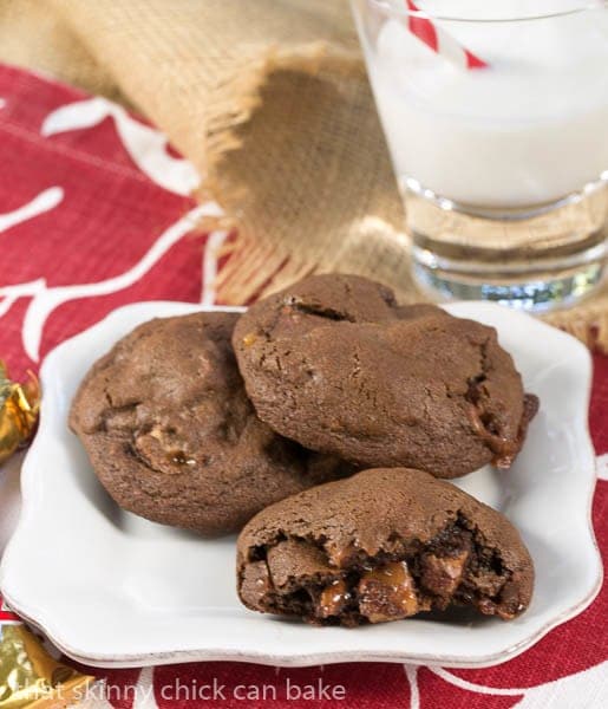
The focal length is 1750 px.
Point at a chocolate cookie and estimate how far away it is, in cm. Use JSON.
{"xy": [381, 377], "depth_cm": 41.3}
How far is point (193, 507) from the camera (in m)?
0.42
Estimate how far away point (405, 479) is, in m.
0.40
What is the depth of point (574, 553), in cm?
40.7
